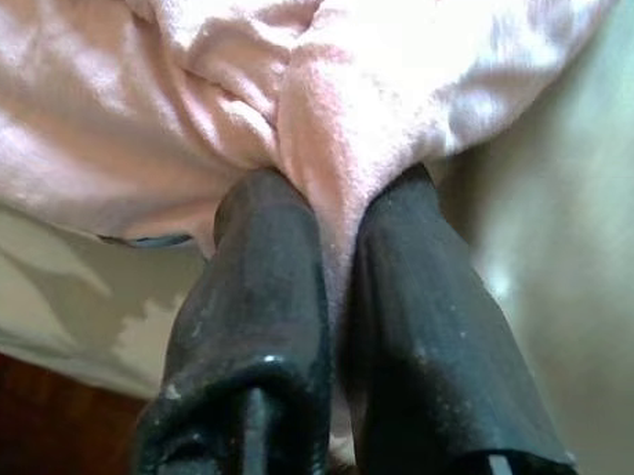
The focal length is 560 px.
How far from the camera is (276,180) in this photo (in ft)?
0.265

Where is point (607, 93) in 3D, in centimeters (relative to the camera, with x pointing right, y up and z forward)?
(5.0, 2.5, 9.5)

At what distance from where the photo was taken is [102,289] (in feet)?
0.443

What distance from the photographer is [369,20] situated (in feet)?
0.255

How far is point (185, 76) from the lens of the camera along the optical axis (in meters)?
0.091

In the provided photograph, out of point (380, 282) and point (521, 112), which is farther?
point (521, 112)

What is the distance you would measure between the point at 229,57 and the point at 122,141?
0.100 feet

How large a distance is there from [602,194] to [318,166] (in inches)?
2.20

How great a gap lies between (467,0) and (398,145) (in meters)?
0.024

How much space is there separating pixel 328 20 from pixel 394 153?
2.2 centimetres

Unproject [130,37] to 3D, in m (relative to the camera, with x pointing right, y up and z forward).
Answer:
(-0.032, 0.034, 0.095)

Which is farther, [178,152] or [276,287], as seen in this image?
[178,152]

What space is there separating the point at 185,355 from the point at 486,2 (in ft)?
0.210

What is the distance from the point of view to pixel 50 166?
112mm

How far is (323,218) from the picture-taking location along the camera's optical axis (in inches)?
2.93

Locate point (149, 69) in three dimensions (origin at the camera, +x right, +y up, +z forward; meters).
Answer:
(-0.029, 0.029, 0.094)

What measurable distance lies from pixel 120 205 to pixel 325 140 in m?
0.055

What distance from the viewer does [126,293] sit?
0.132 meters

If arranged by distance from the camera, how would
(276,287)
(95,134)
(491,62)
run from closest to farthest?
(276,287) → (491,62) → (95,134)

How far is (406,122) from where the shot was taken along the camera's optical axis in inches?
2.99

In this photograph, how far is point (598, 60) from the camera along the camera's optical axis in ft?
0.308

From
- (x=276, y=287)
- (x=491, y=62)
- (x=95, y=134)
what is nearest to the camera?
(x=276, y=287)
